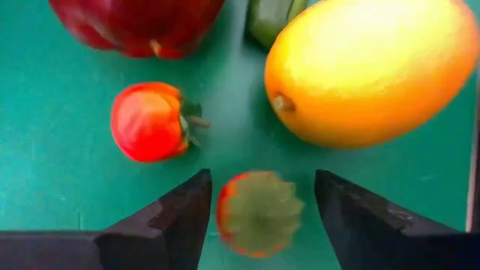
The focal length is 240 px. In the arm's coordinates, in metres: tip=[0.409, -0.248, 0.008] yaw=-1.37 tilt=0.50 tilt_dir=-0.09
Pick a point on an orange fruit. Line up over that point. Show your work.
Orange fruit: pixel (372, 71)
Going straight down, the gripper lands at: (264, 179)
Offset right in the picture ≈ 0.021 m
Offset up in the picture ≈ 0.032 m
Picture right, in the arm's axes = (cos(yaw), sin(yaw)) = (cos(-1.37), sin(-1.37)) = (0.199, -0.980)
Picture up, in the arm's axes = (-sin(yaw), cos(yaw)) = (0.980, 0.199)
Move = offset right × picture right + offset up × picture up = 0.021 × (0.199, -0.980) + 0.032 × (0.980, 0.199) = (0.036, -0.014) m
New position = tip + move = (0.409, -0.248) + (0.036, -0.014) = (0.445, -0.262) m
Distance to move = √(0.036² + (-0.014)²) = 0.039 m
Lined up already (within 0.02 m)? 0.039 ≥ 0.02, so no
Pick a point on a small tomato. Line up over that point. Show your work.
Small tomato: pixel (258, 212)
Going straight down, the gripper lands at: (264, 179)
Offset right in the picture ≈ -0.007 m
Offset up in the picture ≈ -0.012 m
Picture right, in the arm's axes = (cos(yaw), sin(yaw)) = (cos(-1.37), sin(-1.37)) = (0.199, -0.980)
Picture up, in the arm's axes = (-sin(yaw), cos(yaw)) = (0.980, 0.199)
Move = offset right × picture right + offset up × picture up = -0.007 × (0.199, -0.980) + (-0.012) × (0.980, 0.199) = (-0.013, 0.004) m
New position = tip + move = (0.409, -0.248) + (-0.013, 0.004) = (0.396, -0.244) m
Distance to move = √((-0.013)² + 0.004²) = 0.014 m
Lined up already (within 0.02 m)? 0.014 < 0.02, so yes
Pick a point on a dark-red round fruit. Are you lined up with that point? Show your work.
Dark-red round fruit: pixel (139, 27)
Going straight down, the gripper lands at: (264, 179)
Offset right in the picture ≈ -0.046 m
Offset up in the picture ≈ 0.045 m
Picture right, in the arm's axes = (cos(yaw), sin(yaw)) = (cos(-1.37), sin(-1.37)) = (0.199, -0.980)
Picture up, in the arm's axes = (-sin(yaw), cos(yaw)) = (0.980, 0.199)
Move = offset right × picture right + offset up × picture up = -0.046 × (0.199, -0.980) + 0.045 × (0.980, 0.199) = (0.035, 0.054) m
New position = tip + move = (0.409, -0.248) + (0.035, 0.054) = (0.444, -0.194) m
Distance to move = √(0.035² + 0.054²) = 0.064 m
Lined up (within 0.02 m)? 0.064 ≥ 0.02, so no
